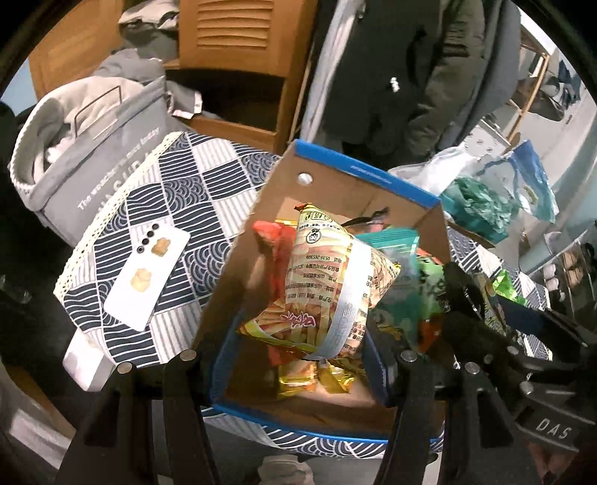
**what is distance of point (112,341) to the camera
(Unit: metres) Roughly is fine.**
0.20 m

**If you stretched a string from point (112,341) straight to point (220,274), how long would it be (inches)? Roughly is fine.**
8 in

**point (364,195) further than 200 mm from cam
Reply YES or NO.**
YES

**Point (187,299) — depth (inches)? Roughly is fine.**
10 in

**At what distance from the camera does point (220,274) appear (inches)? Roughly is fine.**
7 in

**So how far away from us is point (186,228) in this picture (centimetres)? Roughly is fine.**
31 cm

